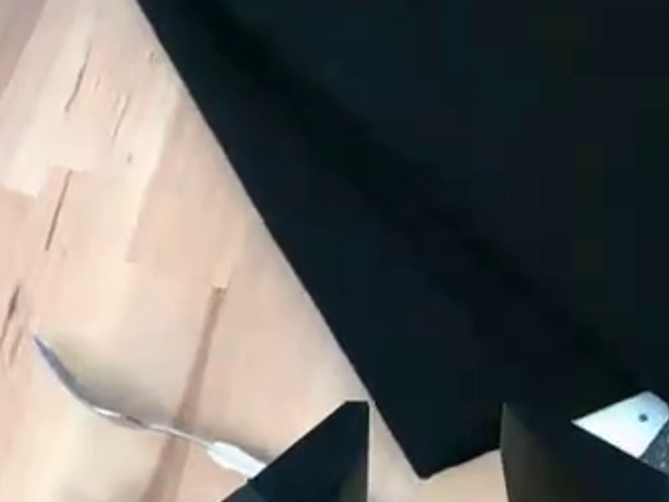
To keep the white paper tag at (627,423) in the shot while discarding one half, right or left, which half goes?
Answer: left
If the image is split into two equal columns numbered 0 and 1 from the right, which holds the cloth at (468,105), column 0 or column 1?
Answer: column 0
If this photo were flipped vertically, would the white paper tag at (627,423) appear on the right or left side of the gripper?
Answer: right
